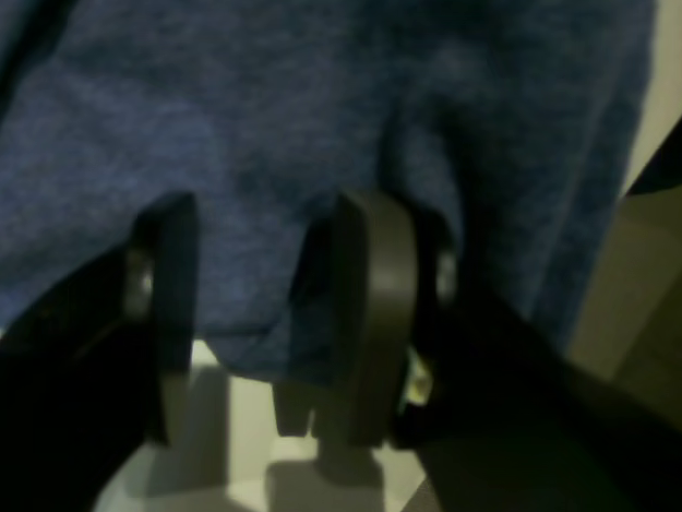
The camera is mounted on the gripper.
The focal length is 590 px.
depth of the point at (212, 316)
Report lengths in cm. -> 11.7 centimeters
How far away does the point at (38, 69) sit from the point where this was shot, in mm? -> 106 millimeters
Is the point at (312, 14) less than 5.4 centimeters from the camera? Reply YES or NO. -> NO
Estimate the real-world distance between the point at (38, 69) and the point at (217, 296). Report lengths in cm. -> 5.4 centimeters
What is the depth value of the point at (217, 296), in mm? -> 117 millimeters
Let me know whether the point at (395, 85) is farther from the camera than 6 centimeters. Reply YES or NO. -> YES
